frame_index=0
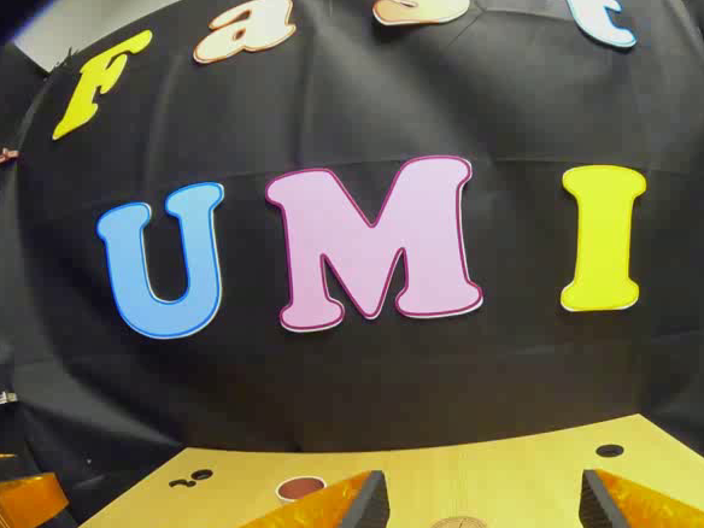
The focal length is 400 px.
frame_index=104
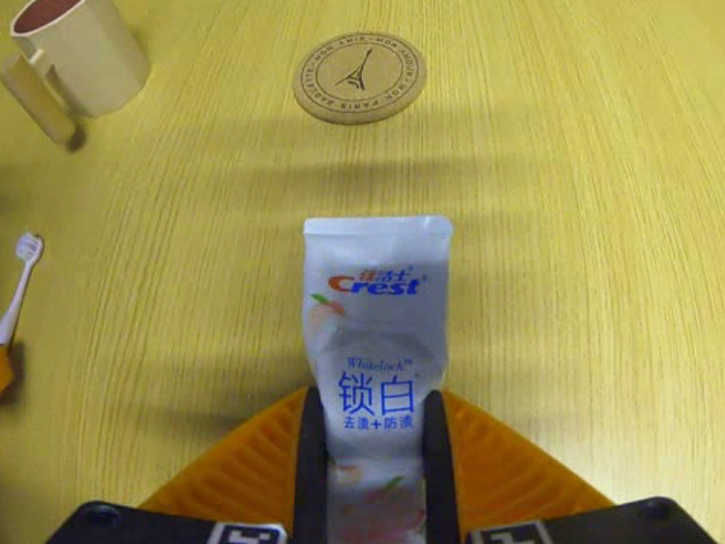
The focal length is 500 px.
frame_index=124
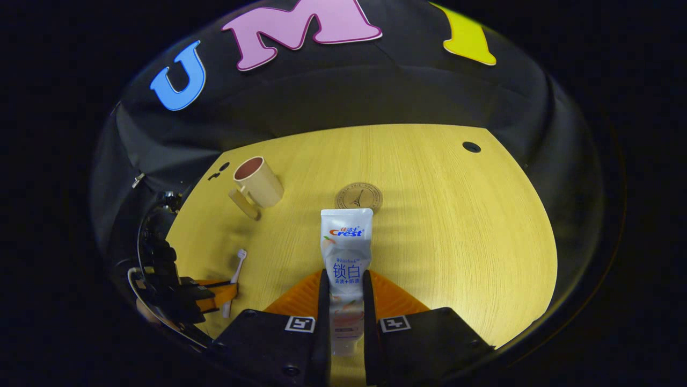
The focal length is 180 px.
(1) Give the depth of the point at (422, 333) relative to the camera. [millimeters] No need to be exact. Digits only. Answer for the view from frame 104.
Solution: 144
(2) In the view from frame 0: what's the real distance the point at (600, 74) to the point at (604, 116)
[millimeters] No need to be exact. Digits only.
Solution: 119
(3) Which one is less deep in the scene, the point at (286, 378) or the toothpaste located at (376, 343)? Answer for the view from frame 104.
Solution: toothpaste located at (376, 343)
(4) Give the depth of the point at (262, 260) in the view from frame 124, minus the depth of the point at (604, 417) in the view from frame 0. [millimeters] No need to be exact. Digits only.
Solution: -357
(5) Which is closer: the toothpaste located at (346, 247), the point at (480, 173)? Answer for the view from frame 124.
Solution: toothpaste located at (346, 247)
